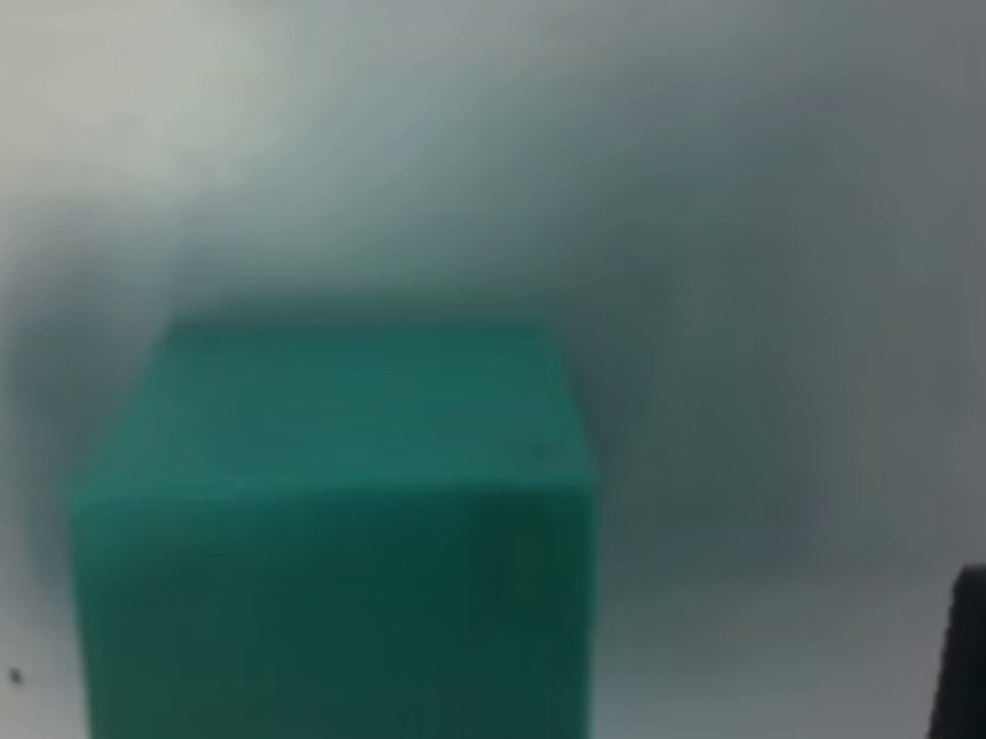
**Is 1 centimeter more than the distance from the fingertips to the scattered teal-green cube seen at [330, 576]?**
no

